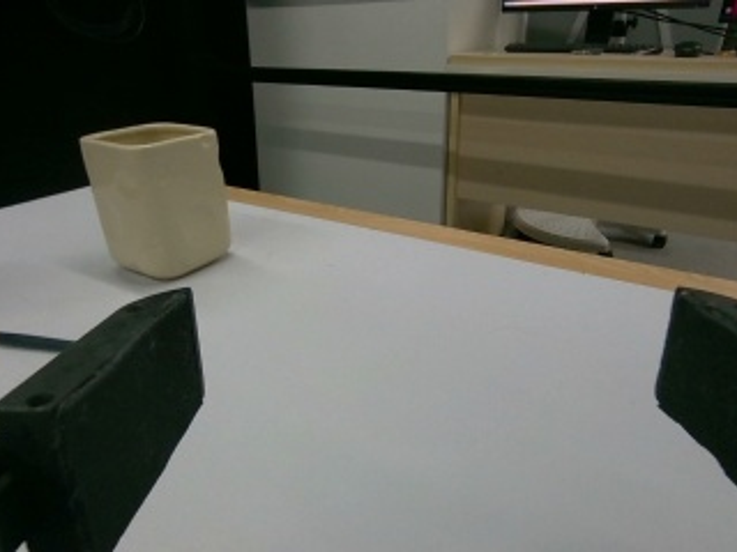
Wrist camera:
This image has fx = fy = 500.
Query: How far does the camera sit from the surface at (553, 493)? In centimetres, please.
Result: 20.5 cm
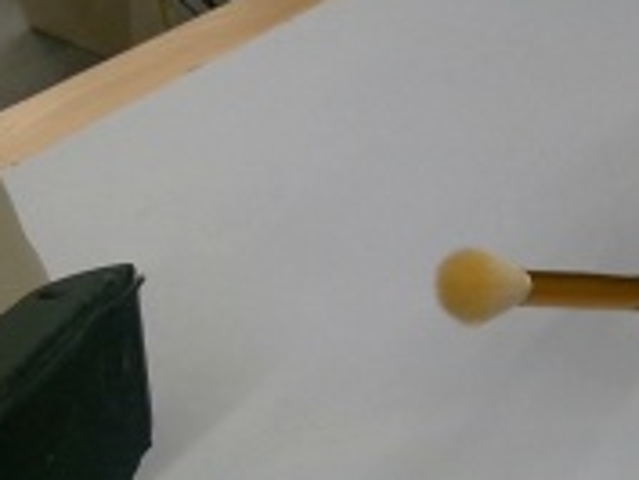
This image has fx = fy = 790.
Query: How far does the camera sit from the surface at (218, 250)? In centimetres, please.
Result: 34.3 cm
